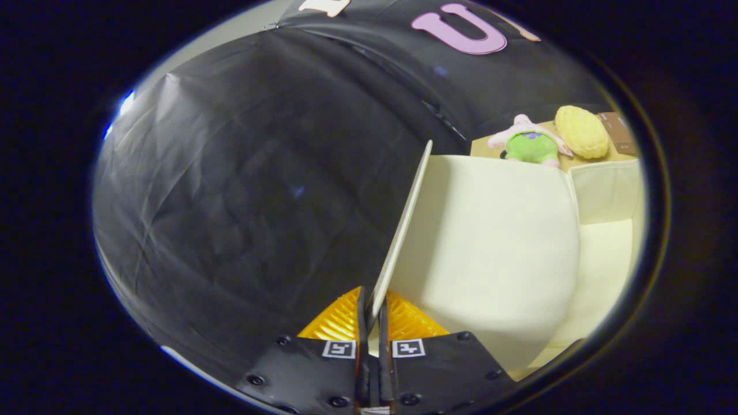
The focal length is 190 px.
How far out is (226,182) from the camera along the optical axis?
0.975ft

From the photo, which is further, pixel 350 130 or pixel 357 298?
pixel 350 130

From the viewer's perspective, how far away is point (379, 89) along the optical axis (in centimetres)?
53.1

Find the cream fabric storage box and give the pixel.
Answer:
[605,190]

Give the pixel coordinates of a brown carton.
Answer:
(617, 129)

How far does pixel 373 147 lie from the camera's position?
1.610ft

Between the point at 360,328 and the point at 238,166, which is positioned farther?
the point at 238,166

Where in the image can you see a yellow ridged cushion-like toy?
[582, 131]

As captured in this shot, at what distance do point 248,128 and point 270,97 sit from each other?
0.443ft

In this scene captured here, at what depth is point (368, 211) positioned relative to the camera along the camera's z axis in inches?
18.10

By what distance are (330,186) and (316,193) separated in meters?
0.04

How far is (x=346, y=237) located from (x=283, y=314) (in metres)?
0.25

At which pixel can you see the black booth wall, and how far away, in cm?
(259,173), 33.5 cm

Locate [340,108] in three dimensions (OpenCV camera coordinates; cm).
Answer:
(-9.4, -34.7, 45.1)

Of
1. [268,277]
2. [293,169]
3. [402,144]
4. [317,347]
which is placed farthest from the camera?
[402,144]

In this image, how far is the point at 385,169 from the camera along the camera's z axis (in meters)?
0.51

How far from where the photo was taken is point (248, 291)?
0.29 meters

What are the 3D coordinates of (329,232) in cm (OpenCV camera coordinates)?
(-9.3, 4.4, 39.3)

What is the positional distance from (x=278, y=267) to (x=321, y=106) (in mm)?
472

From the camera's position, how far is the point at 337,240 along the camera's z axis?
39.9 cm

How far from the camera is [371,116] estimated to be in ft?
1.63
